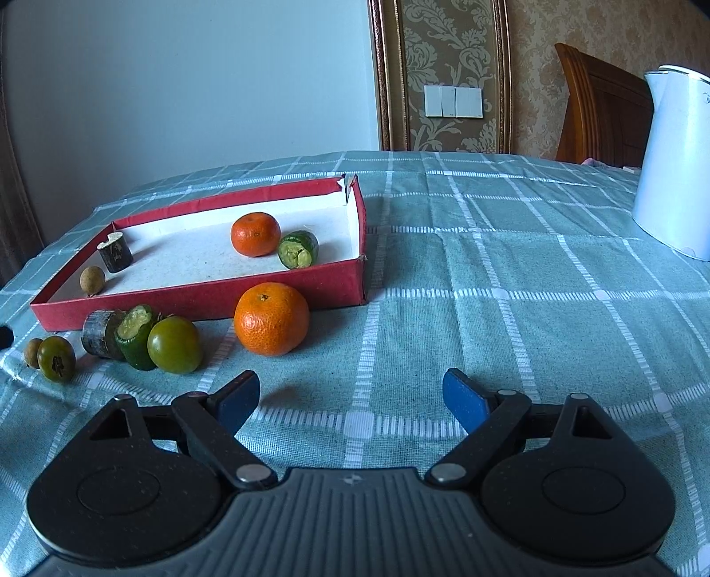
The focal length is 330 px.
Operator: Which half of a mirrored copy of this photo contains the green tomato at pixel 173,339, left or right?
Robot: Right
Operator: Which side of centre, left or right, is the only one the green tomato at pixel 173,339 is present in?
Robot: Left
